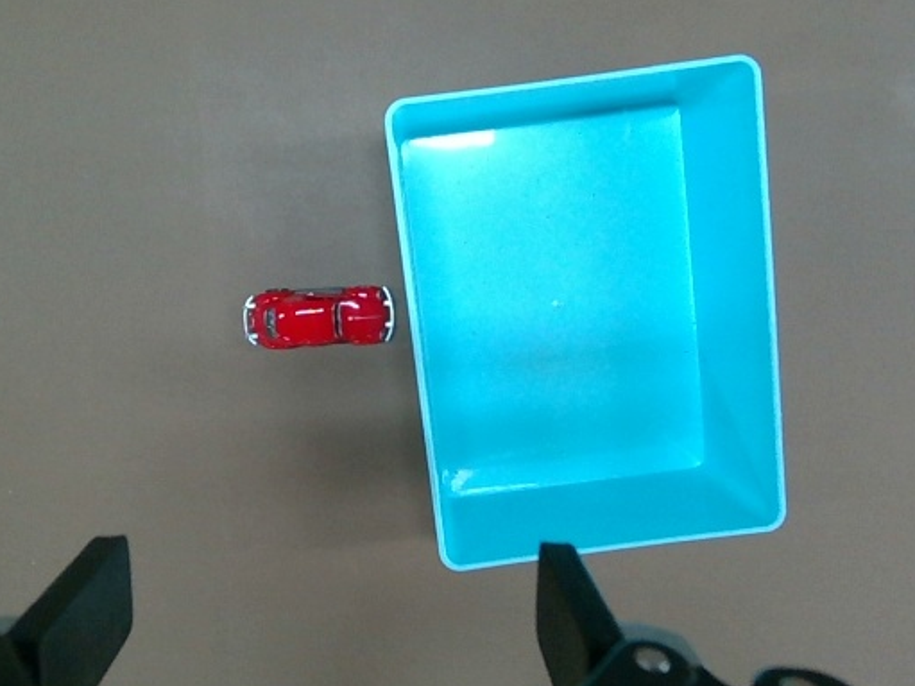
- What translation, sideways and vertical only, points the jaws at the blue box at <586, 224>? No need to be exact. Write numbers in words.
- right one hundred seventy-four millimetres, up eighty millimetres
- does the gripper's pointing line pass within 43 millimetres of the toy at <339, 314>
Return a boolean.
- true
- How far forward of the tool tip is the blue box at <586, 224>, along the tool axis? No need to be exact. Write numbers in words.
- three hundred ninety-six millimetres
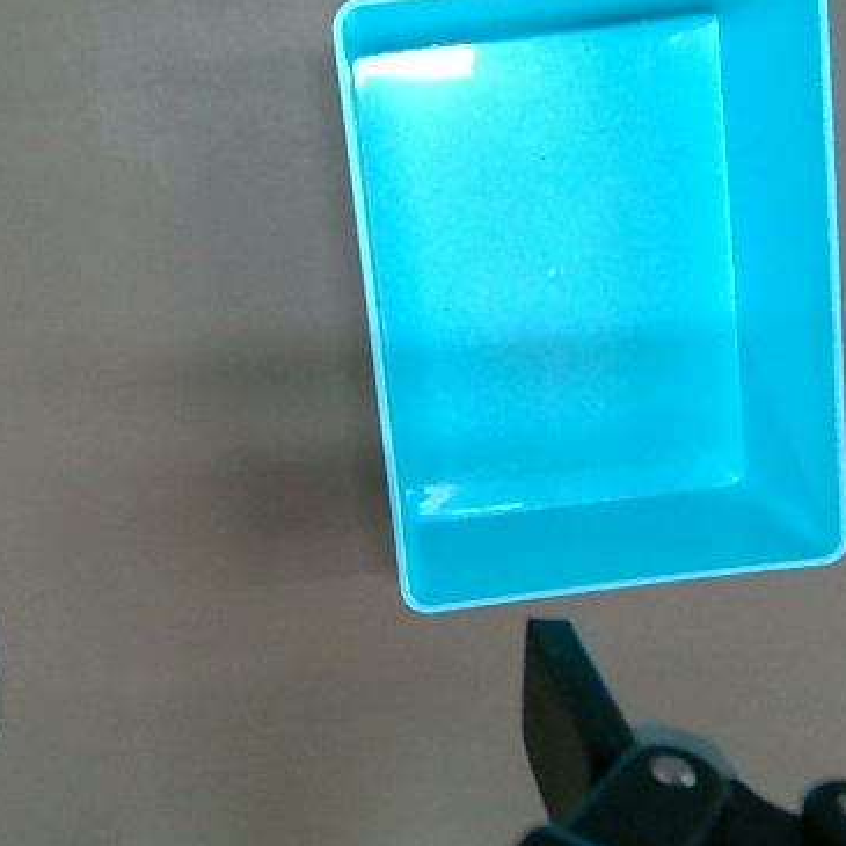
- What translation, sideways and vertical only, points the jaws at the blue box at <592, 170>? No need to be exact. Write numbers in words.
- right one hundred seventy-six millimetres, up one hundred two millimetres
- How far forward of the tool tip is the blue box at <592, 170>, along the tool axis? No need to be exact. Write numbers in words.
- three hundred ninety-six millimetres
